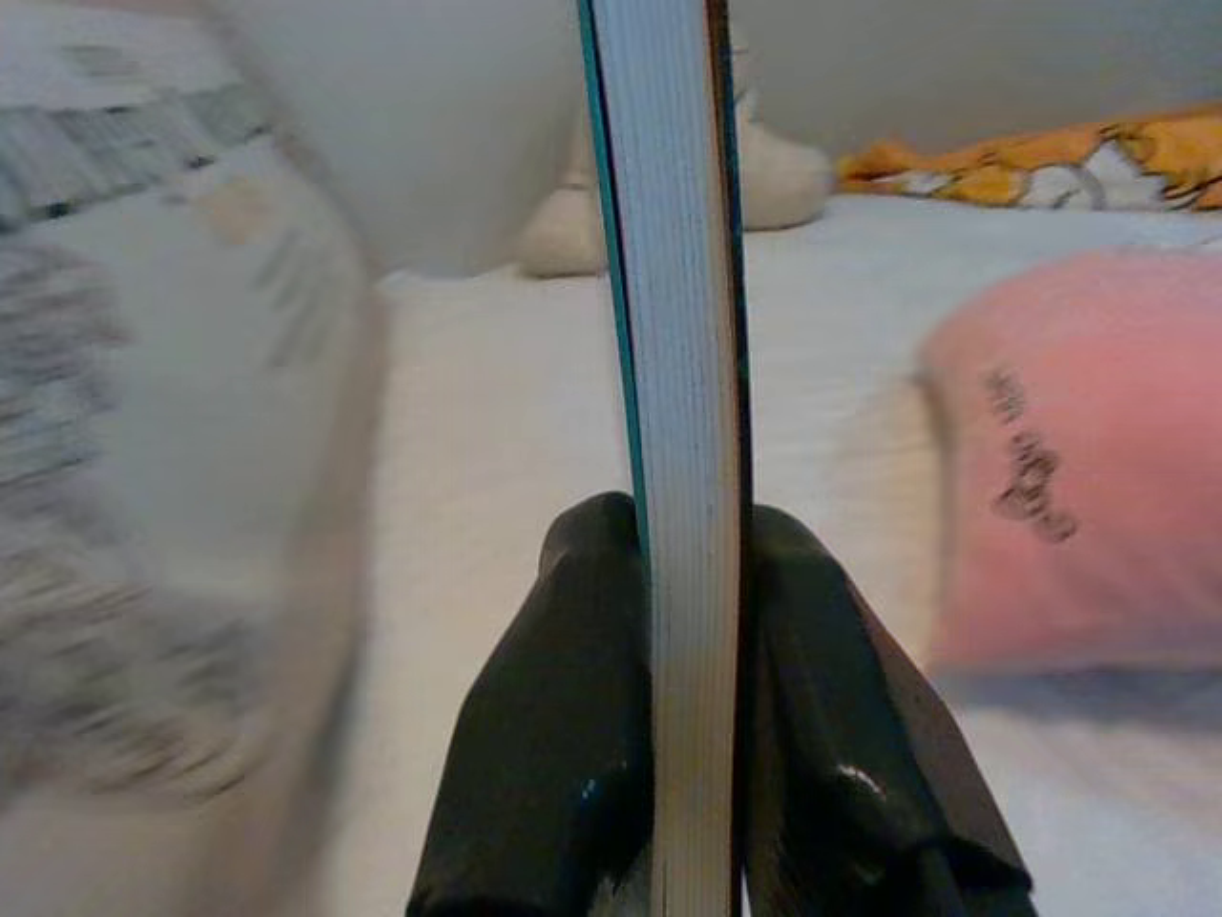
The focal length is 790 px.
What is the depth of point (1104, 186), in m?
0.99
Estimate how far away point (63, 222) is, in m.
0.38
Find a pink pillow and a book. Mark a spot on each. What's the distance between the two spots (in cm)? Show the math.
Pink pillow: pixel (1075, 381), depth ≈ 37.7 cm
Book: pixel (659, 86), depth ≈ 6.7 cm
Difference in the image plane ≈ 22.0 cm
Depth difference = 37.7 - 6.7 = 31.0 cm
Total distance = √(difference in the image plane² + depth difference²) = √(22.0² + 31.0²) = 38.0 cm
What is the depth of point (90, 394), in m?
0.34
